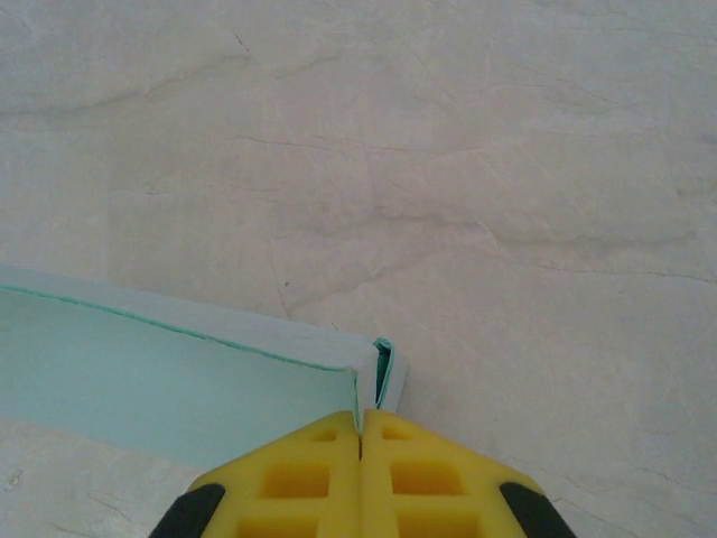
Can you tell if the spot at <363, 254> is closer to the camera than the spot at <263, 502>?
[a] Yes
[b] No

[b]

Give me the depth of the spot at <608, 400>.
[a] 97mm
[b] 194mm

[b]

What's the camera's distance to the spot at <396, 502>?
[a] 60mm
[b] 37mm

[a]

